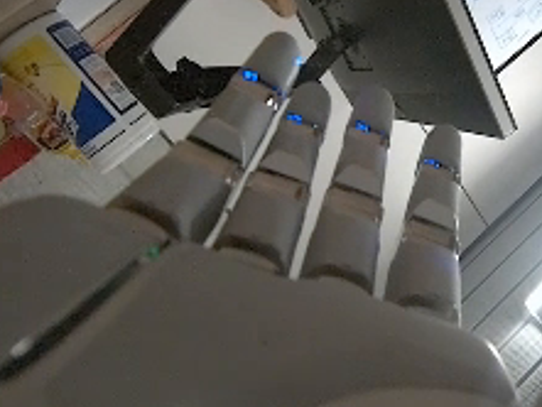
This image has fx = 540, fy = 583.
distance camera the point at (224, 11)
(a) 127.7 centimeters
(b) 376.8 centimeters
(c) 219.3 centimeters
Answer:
c
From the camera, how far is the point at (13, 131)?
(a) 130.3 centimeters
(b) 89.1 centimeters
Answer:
b
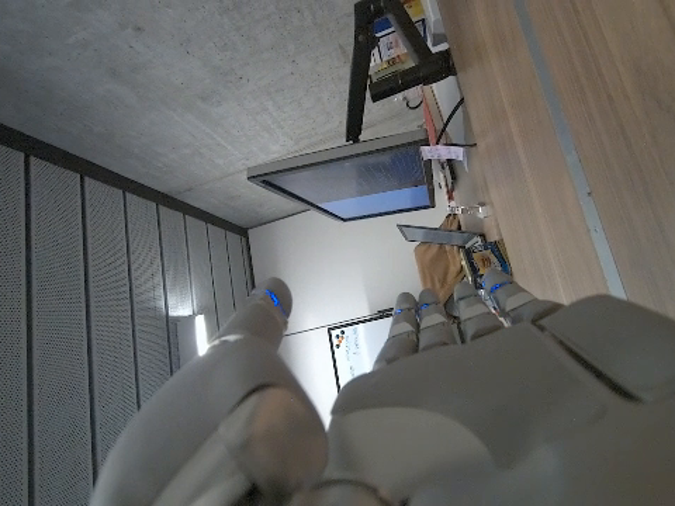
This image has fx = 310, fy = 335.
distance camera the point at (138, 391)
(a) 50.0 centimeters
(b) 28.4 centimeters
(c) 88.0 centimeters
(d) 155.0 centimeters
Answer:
d
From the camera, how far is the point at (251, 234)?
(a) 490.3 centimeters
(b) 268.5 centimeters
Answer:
b
